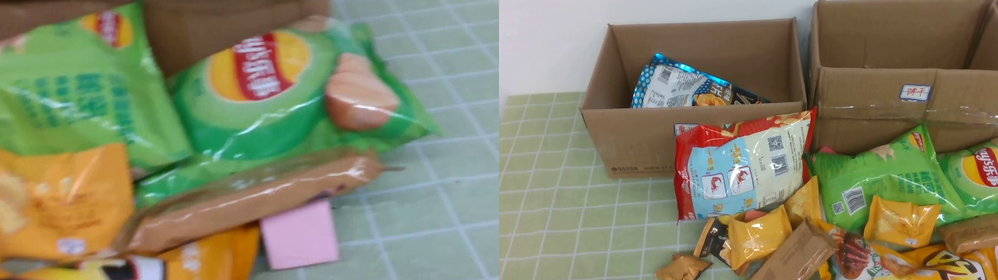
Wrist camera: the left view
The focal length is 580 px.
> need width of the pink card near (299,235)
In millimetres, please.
I'd put it at 38 mm.
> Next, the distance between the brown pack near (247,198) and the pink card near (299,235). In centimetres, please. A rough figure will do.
approx 4 cm
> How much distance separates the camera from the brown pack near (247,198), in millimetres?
Its depth is about 278 mm.
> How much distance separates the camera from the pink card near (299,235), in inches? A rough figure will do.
The camera is 12 in from the pink card near (299,235).
